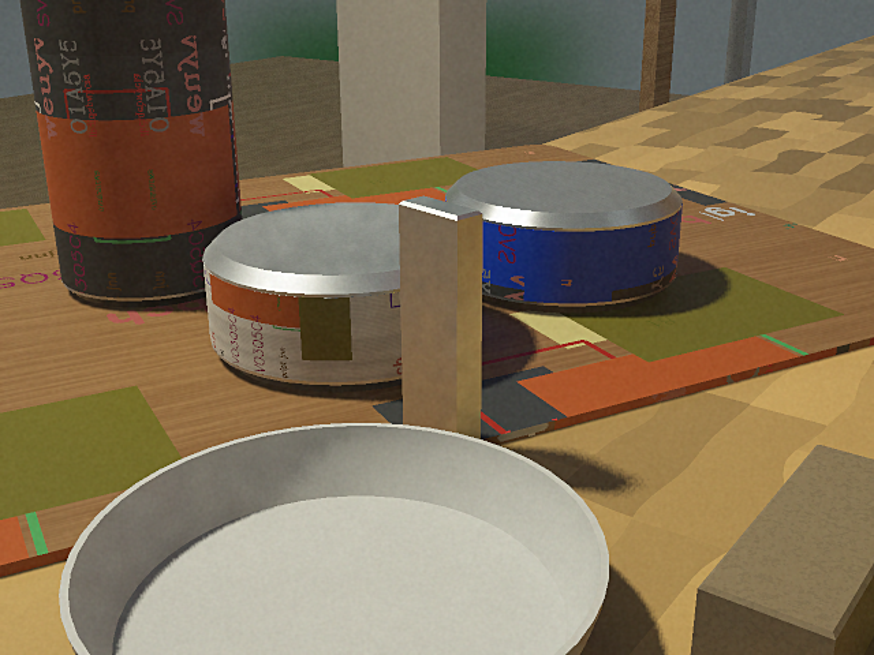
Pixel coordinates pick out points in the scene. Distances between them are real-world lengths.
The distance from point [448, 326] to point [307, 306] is 5.4 centimetres.
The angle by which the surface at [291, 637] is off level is 0°.
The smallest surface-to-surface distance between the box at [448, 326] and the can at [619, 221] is 9.0 centimetres.
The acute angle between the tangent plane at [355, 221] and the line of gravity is 90°.
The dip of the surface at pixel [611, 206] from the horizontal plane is 2°.
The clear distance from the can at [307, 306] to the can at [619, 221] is 1.1 centimetres.
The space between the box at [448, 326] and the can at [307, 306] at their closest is 2.5 centimetres.
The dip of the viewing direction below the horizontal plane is 22°.
